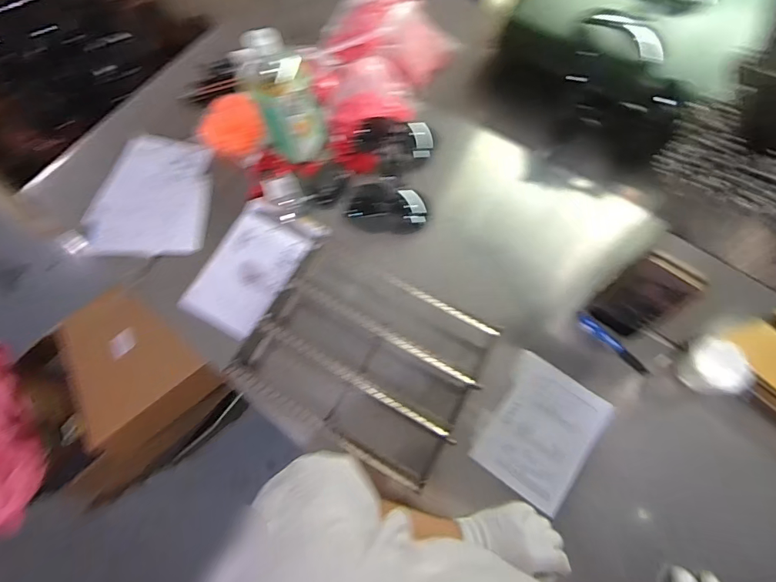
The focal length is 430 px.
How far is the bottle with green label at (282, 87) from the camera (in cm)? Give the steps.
Edge pixels: (254, 29), (311, 161)
True span ≈ 22.2 cm
Span in the image = sqrt((311 - 254)^2 + (161 - 29)^2) = 144 px
Depth = focal length * true span / span in the image = 430 * 22.2 / 144 = 66.3 cm
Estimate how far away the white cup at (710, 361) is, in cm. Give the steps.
Edge pixels: (675, 371), (754, 372)
True span ≈ 11.0 cm
Span in the image = sqrt((754 - 675)^2 + (372 - 371)^2) = 79 px
Depth = focal length * true span / span in the image = 430 * 11.0 / 79 = 59.9 cm
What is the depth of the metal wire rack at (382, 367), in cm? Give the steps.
Edge pixels: (259, 325), (456, 442)
True span ≈ 32.6 cm
Span in the image = sqrt((456 - 259)^2 + (442 - 325)^2) = 229 px
Depth = focal length * true span / span in the image = 430 * 32.6 / 229 = 61.2 cm
